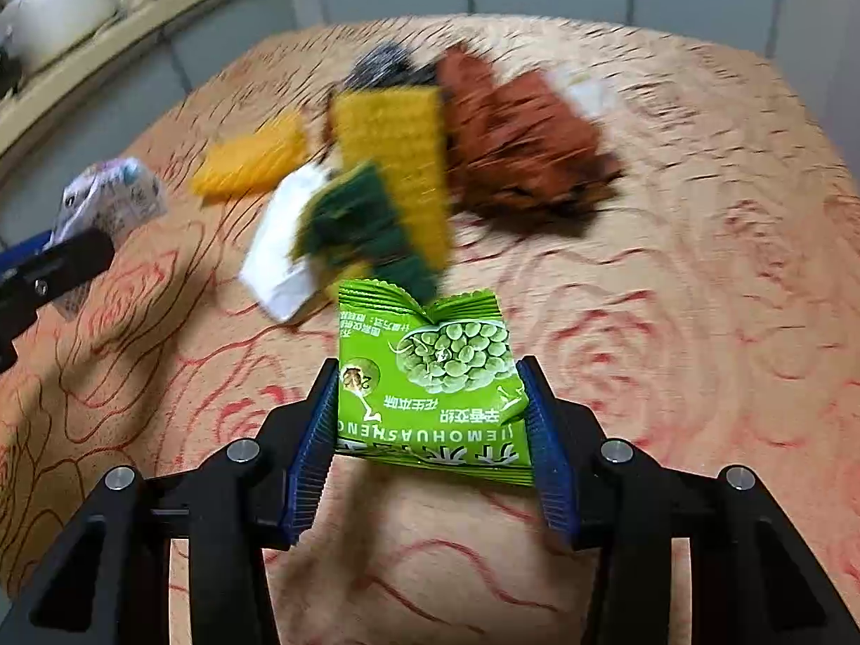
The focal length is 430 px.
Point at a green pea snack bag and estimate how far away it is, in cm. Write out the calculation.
Location: (432, 391)
Edges: (340, 381), (521, 382)
Span in pixels = √((521 - 340)² + (382 - 381)²) = 181 px
True span ≈ 4.4 cm
Distance from the camera = focal length × true span / span in pixels = 430 × 4.4 / 181 = 10.5 cm
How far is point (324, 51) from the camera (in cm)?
42.6
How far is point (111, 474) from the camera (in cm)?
6.0
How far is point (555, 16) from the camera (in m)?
0.82
